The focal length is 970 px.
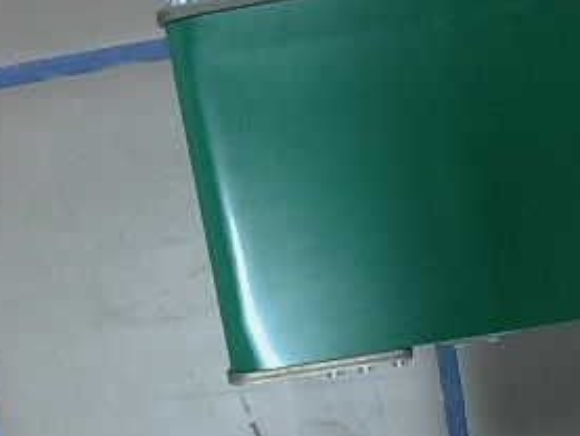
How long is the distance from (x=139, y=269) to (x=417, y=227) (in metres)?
0.158

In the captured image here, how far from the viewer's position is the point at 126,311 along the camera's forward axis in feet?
1.624

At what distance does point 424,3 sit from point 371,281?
0.115 metres

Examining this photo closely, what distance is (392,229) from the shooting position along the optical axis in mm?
404

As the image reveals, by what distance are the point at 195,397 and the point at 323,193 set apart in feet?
0.482

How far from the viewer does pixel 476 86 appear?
39.8cm

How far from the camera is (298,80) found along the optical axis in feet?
1.332

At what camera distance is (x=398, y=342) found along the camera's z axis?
15.95 inches

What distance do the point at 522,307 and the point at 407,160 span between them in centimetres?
7.8

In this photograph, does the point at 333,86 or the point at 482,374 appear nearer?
the point at 333,86

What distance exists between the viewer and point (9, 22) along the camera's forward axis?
492mm

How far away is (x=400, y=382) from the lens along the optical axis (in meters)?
0.481

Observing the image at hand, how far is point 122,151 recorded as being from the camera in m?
0.490

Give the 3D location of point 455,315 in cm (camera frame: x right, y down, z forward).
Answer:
(6.9, 4.1, 40.2)

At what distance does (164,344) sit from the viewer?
494mm

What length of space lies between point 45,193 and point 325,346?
0.572ft

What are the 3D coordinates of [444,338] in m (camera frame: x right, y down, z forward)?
(0.065, 0.051, 0.402)

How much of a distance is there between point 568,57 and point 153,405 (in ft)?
0.866

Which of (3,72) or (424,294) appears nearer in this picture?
(424,294)

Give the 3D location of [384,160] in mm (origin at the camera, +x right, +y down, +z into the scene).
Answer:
(39, -24, 404)
